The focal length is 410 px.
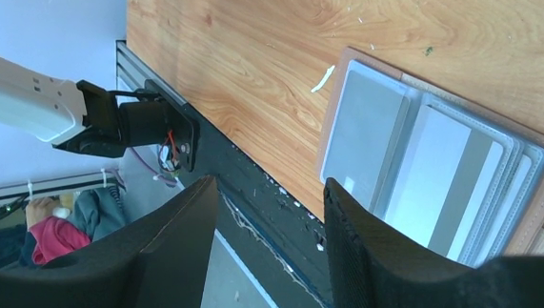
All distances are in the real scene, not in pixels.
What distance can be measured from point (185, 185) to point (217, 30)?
232 mm

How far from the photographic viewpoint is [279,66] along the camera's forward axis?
0.357 m

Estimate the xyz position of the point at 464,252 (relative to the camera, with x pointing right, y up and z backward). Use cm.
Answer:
(10.0, -5.1, -21.1)

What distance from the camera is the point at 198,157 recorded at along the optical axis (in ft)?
1.755

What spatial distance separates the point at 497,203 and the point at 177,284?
0.544ft

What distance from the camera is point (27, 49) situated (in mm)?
726

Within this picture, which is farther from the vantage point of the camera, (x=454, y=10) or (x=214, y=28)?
(x=214, y=28)

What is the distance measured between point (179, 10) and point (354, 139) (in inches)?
14.01

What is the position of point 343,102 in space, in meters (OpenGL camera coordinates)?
(0.050, 0.036, -0.284)

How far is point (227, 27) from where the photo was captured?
429 millimetres

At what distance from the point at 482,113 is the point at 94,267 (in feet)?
0.653

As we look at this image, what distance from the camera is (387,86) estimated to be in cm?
24.9

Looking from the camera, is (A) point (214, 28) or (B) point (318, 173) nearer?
(B) point (318, 173)

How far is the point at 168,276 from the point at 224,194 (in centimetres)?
39.6

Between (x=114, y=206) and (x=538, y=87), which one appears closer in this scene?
(x=538, y=87)

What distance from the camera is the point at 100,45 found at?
78.6cm

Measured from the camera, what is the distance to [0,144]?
30.58 inches

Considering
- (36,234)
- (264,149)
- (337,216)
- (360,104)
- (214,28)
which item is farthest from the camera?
(36,234)

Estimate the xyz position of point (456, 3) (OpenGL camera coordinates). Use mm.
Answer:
(99, 80, -211)

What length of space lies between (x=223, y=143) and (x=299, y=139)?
0.146 m

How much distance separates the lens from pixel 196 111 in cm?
52.5

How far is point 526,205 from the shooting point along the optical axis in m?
0.191

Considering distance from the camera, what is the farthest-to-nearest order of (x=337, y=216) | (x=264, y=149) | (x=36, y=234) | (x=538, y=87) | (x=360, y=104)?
(x=36, y=234) > (x=264, y=149) > (x=360, y=104) > (x=538, y=87) > (x=337, y=216)
